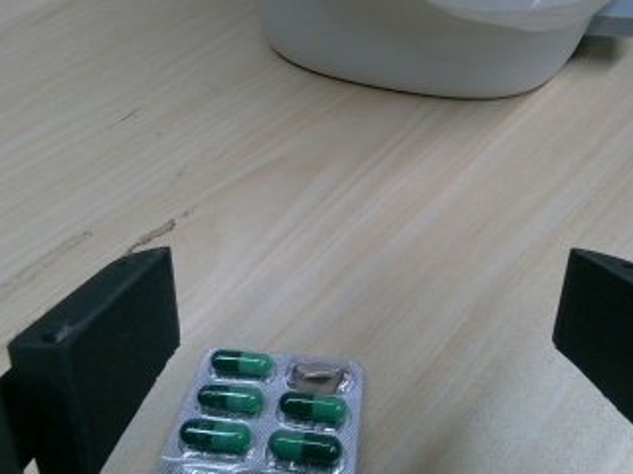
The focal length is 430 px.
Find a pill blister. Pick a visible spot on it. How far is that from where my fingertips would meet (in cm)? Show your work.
Where the fingertips would meet: at (365, 265), depth ≈ 11.4 cm
Pill blister: at (268, 419), depth ≈ 13.3 cm
Forward = object depth − fingertip depth = 13.3 − 11.4 = 1.9 cm
Right of the fingertips ≈ -2.8 cm
Down from the fingertips ≈ 4.9 cm
Straight-line distance = √(forward² + right² + down²) = √(1.9² + (-2.8)² + 4.9²) = 6.0 cm
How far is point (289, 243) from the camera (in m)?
0.179
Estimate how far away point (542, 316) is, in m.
0.155
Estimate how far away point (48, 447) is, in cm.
6.3
